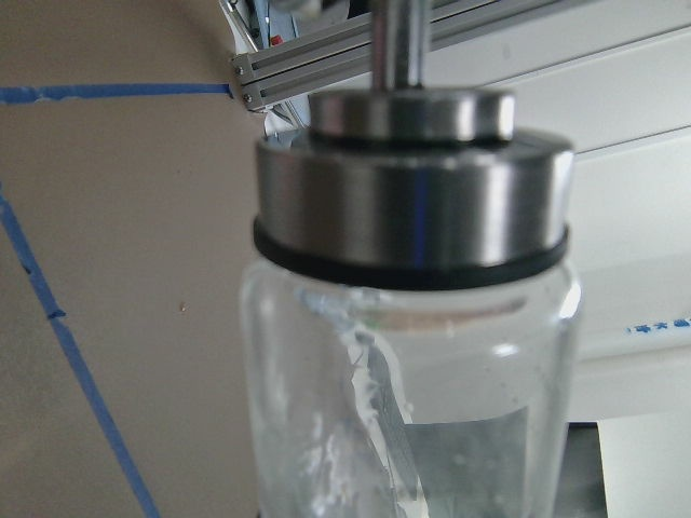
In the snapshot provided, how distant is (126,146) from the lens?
15.41 inches

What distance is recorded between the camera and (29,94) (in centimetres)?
31.2

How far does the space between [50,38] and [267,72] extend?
0.29 m

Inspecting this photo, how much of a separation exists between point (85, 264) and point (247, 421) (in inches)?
8.87

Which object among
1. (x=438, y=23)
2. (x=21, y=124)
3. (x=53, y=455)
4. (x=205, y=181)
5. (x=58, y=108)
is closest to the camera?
(x=53, y=455)

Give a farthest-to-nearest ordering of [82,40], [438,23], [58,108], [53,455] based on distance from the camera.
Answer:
1. [438,23]
2. [82,40]
3. [58,108]
4. [53,455]

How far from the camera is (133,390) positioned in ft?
1.13

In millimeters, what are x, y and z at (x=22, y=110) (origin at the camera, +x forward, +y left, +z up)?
(305, 199, 90)

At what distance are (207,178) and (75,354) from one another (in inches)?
9.51

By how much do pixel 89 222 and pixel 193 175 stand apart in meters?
0.15

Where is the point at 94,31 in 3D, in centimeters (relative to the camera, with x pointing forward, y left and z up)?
(38.4, 19.5, 17.4)

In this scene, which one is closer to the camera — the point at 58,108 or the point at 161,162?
the point at 58,108

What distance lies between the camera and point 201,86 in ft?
1.72

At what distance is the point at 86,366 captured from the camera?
31.2 centimetres

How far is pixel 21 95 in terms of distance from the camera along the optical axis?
12.05 inches

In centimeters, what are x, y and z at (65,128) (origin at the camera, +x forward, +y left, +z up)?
(33.5, 18.9, 8.6)

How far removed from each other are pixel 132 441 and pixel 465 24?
50.1 centimetres

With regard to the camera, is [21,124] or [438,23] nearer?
[21,124]

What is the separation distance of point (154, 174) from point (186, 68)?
0.481ft

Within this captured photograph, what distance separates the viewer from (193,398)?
40.5 cm

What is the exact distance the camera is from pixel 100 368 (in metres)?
0.32

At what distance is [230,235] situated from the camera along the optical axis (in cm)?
52.0

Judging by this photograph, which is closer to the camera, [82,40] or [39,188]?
[39,188]
